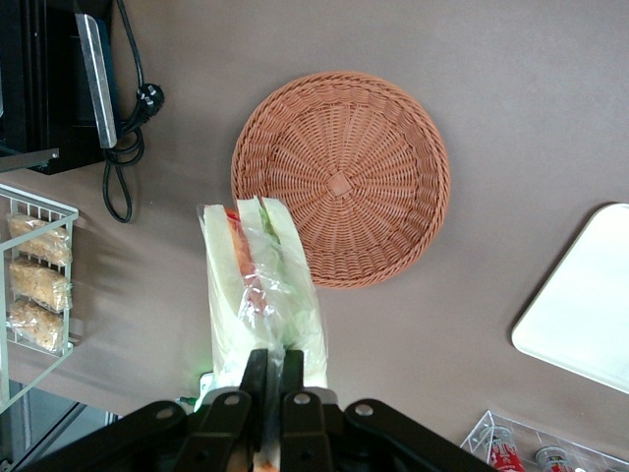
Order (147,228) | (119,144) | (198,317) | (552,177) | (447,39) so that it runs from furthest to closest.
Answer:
(198,317) > (147,228) > (119,144) > (552,177) > (447,39)

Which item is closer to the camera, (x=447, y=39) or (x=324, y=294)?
(x=447, y=39)

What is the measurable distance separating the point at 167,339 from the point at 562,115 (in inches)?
29.02

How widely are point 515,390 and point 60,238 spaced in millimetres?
824

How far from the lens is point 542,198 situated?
1.734ft

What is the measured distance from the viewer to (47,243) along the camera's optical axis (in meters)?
0.65

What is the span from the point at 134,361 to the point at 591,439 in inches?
33.74

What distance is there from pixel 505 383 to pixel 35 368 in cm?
94.1

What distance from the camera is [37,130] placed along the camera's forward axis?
1.517 feet

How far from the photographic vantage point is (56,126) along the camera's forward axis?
48.6cm

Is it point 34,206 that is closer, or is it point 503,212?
point 503,212

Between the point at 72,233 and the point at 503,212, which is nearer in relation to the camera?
the point at 503,212

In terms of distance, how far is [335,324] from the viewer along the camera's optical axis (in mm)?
656

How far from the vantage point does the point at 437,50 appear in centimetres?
48.1

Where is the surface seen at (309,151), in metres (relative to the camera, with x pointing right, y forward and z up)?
(-0.011, 0.542, 0.127)

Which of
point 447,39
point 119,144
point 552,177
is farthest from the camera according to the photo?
point 119,144

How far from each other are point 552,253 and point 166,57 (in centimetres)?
62.3

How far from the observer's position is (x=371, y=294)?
2.048 ft

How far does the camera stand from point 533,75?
18.72 inches

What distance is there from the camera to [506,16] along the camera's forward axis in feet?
1.50

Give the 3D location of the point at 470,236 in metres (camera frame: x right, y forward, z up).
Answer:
(0.227, 0.564, 0.007)

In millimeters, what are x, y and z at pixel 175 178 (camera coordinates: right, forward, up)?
(-224, 602, 99)

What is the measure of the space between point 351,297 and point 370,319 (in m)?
0.05
